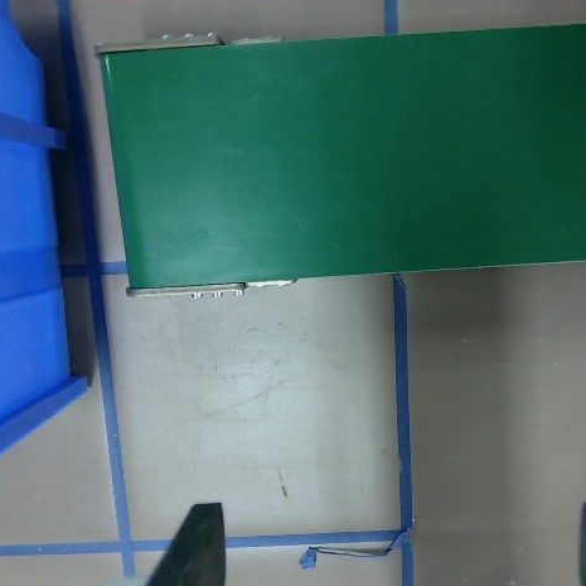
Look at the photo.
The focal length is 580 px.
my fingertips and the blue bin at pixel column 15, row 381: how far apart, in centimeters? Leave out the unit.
34
